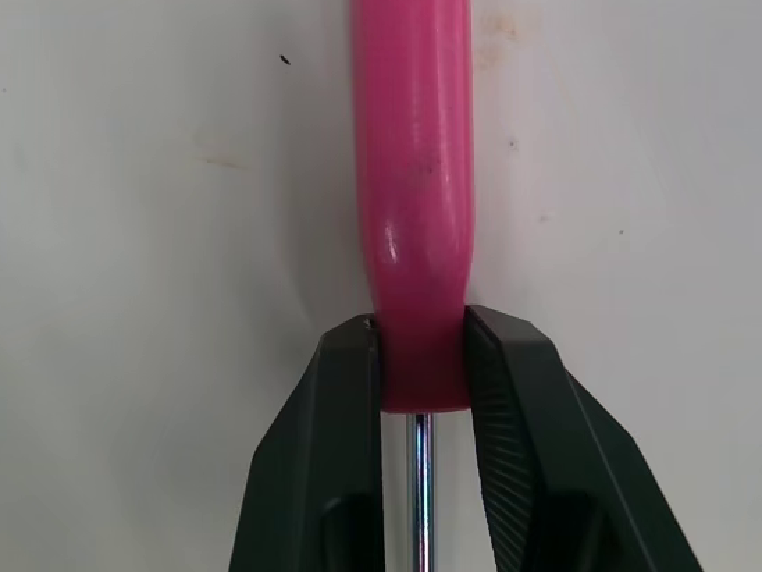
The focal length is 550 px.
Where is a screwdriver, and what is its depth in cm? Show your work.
Pixel: (410, 148)
Endpoints: (368, 274), (467, 271)
Apparent span = √((467 − 368)² + (274 − 271)²) = 99 px
Real span ≈ 1.6 cm
Distance from the camera = focal length × real span ÷ apparent span = 550 × 1.6 ÷ 99 = 8.9 cm
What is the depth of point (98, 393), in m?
0.11
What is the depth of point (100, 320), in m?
0.11
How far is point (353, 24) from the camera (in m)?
0.09
